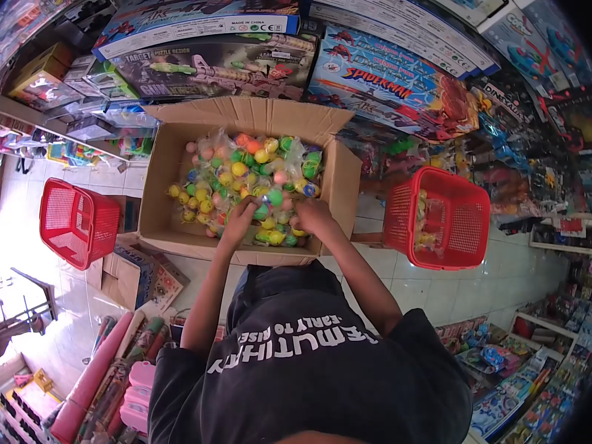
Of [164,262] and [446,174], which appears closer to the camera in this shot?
[446,174]

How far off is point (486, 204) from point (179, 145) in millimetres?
1063

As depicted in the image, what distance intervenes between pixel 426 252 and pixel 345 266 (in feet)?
1.62

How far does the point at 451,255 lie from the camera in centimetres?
66.8

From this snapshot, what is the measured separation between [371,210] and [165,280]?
1.44 meters

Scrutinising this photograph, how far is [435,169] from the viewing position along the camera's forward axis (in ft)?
1.95

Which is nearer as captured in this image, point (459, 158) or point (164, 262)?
point (459, 158)

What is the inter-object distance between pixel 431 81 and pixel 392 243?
559mm

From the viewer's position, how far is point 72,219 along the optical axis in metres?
0.69

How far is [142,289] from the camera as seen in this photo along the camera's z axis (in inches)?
39.24

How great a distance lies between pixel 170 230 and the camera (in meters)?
0.66

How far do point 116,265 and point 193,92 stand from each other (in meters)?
1.01

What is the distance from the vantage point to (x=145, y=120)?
685 millimetres

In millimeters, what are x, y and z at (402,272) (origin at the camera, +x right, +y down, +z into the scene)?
(787, 371, 1525)

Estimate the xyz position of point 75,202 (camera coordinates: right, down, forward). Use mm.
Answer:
(-1045, -99, 695)

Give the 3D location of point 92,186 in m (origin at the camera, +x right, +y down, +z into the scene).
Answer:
(-1.564, -0.283, 1.219)

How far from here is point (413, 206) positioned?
0.56 meters

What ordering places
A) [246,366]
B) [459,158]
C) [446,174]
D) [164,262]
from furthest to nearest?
[164,262] > [459,158] > [446,174] > [246,366]

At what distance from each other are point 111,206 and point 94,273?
578 mm

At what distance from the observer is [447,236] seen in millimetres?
811

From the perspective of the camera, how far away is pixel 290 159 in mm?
555

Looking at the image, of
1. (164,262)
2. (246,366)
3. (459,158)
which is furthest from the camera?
(164,262)
